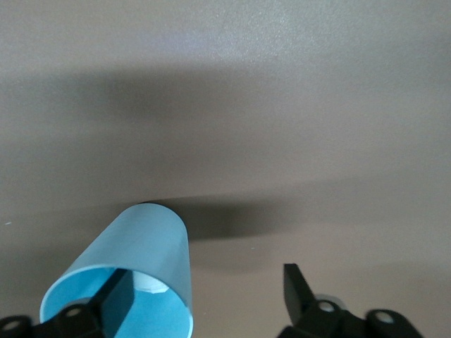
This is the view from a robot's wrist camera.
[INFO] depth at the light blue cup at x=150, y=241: 15.7 centimeters
